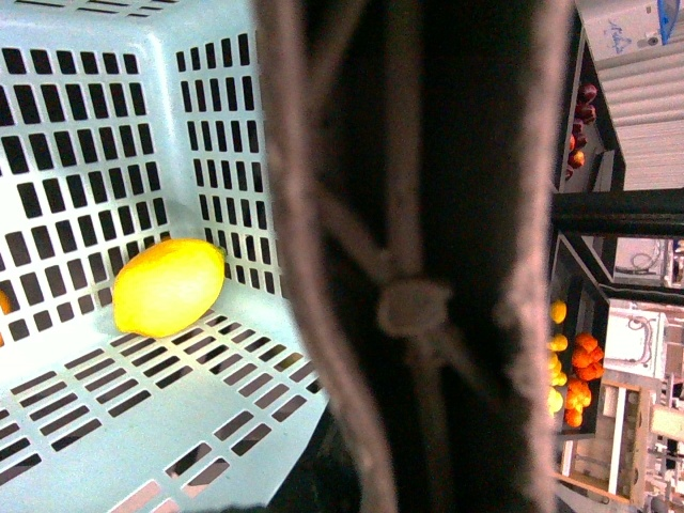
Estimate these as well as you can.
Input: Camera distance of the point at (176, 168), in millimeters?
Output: about 310 mm
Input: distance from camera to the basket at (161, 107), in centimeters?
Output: about 29.4 cm
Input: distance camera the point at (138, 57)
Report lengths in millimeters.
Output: about 276 mm
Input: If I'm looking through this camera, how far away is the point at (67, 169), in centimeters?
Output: about 26.4 cm
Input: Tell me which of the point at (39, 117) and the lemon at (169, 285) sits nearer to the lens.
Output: the point at (39, 117)
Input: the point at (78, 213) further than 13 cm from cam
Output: yes
